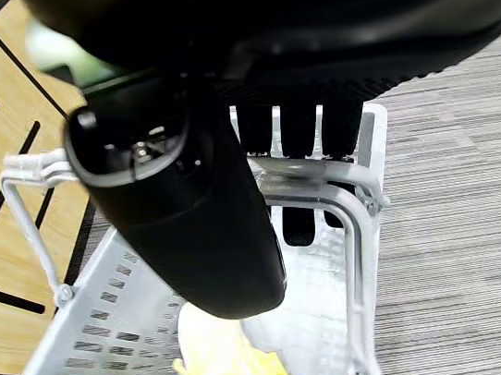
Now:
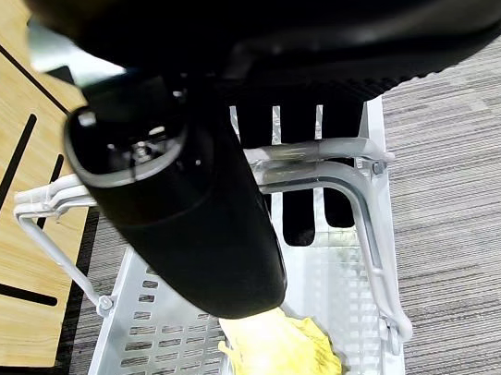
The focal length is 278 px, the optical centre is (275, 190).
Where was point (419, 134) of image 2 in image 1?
[408, 165]
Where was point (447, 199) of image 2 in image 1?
[433, 229]
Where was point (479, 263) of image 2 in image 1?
[461, 294]
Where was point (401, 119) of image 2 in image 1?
[393, 149]
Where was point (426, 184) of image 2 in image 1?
[413, 213]
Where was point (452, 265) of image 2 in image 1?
[436, 294]
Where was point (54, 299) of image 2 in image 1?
[42, 307]
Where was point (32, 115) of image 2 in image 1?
[36, 122]
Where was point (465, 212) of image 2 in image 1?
[450, 243]
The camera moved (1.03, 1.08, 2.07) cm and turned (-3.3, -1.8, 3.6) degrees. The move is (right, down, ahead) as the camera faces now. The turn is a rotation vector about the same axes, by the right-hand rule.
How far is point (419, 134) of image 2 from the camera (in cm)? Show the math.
Match in image 1: (408, 165)
Lens distortion: small
Corrected for the turn = (408, 165) rotated by (3.3, 1.8, -3.6) degrees = (418, 139)
Parallax in y = 139 − 134 = 5 px, too small to triangulate
Estimated depth ≈ 75.9 cm
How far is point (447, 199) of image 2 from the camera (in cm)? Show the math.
Match in image 1: (433, 229)
Lens distortion: small
Corrected for the turn = (433, 229) rotated by (3.3, 1.8, -3.6) degrees = (446, 203)
Parallax in y = 203 − 199 = 4 px, too small to triangulate
Estimated depth ≈ 64.4 cm
